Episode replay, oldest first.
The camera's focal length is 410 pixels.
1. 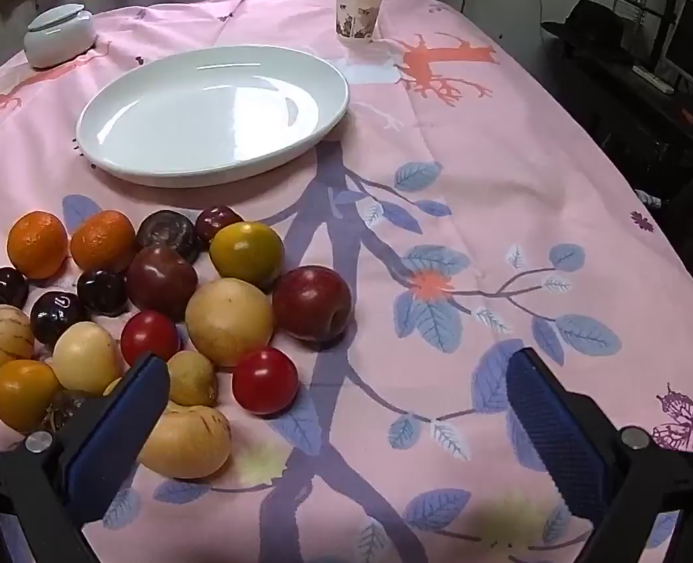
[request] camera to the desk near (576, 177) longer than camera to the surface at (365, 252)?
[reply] Yep.
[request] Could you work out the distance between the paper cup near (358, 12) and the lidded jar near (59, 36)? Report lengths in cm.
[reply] ~48.4 cm.
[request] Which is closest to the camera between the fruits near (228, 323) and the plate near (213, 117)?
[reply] The fruits.
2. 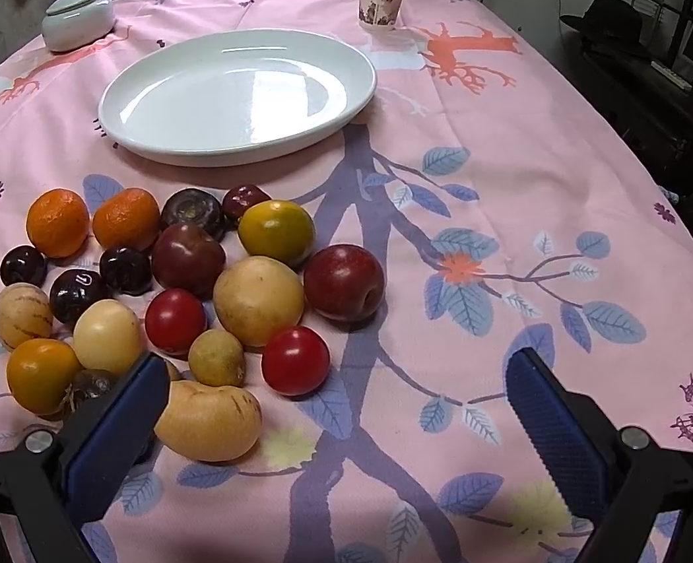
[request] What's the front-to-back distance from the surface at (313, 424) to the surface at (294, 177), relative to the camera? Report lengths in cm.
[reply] ~10.5 cm.
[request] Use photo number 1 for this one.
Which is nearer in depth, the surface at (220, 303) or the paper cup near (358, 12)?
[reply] The surface at (220, 303).
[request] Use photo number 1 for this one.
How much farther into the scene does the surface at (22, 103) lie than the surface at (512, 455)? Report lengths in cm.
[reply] ~21.5 cm.
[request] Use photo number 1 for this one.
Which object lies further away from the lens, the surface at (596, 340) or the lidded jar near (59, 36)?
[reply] The lidded jar near (59, 36).
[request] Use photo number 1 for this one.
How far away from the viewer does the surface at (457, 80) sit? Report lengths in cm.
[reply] ~42.0 cm.
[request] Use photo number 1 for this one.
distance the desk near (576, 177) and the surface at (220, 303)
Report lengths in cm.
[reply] ~30.9 cm.
